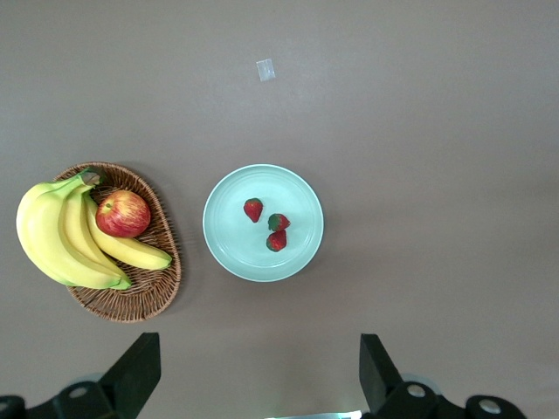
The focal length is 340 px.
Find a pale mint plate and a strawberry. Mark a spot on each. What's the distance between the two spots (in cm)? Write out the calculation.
Pale mint plate: pixel (236, 239), depth ≈ 58.2 cm
Strawberry: pixel (253, 207), depth ≈ 54.1 cm
Offset in the image plane ≈ 6.4 cm
Depth offset = 58.2 - 54.1 = 4.1 cm
Total distance = √(offset in the image plane² + depth offset²) = √(6.4² + 4.1²) = 7.6 cm
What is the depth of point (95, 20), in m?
0.518
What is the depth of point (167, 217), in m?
0.581
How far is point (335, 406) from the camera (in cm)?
65.2
